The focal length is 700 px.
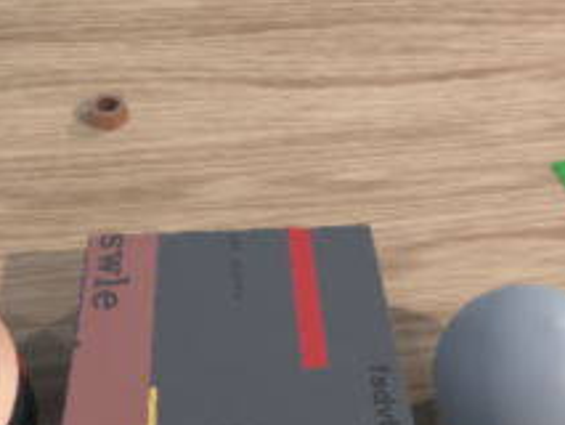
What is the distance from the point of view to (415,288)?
269 millimetres

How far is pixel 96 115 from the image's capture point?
0.32m

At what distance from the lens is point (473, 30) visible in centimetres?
39.2

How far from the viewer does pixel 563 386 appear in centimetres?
18.4

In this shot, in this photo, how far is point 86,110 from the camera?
13.13 inches

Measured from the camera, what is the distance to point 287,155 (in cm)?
31.7

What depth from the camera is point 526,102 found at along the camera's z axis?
0.35m

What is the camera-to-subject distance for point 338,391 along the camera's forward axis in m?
0.20
